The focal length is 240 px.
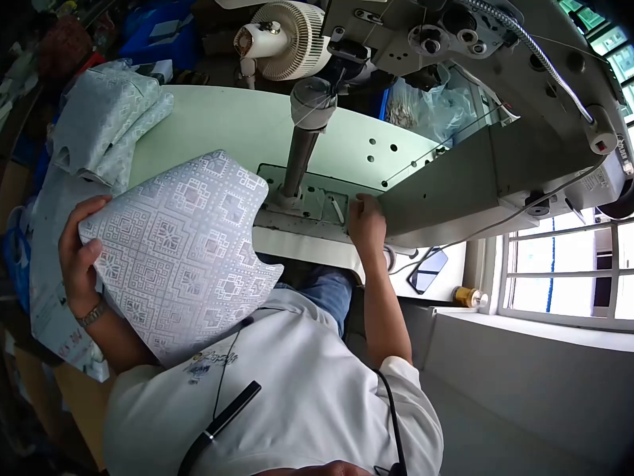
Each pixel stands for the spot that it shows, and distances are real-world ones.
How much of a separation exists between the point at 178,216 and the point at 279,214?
1.301 feet

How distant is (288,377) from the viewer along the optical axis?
0.25 meters

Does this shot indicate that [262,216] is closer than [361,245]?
No

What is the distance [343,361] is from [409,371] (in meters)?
0.16

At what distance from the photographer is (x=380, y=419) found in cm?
21.8

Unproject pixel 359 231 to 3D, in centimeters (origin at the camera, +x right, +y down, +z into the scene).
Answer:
(8.8, -1.4, 49.8)

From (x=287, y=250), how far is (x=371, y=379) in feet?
1.42

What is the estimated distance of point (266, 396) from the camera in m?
0.22

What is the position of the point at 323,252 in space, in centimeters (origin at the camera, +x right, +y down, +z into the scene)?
(1.9, 4.0, 68.9)

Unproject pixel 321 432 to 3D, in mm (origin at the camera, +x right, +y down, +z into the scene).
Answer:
(5, 188, 181)

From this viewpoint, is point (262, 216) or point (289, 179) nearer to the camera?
point (289, 179)

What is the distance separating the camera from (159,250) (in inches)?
10.09

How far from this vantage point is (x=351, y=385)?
0.26 meters

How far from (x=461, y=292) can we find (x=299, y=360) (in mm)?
646

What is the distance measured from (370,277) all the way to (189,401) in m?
0.38

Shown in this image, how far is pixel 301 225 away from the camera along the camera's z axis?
2.196 ft

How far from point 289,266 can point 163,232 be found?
3.457ft

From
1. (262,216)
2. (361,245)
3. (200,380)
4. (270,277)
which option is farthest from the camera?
(262,216)

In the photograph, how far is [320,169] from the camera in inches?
27.31

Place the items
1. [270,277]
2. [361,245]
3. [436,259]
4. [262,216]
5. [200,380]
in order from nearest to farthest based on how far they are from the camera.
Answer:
[200,380]
[270,277]
[361,245]
[262,216]
[436,259]

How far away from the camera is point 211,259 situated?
0.30 meters

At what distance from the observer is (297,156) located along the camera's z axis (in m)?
0.40
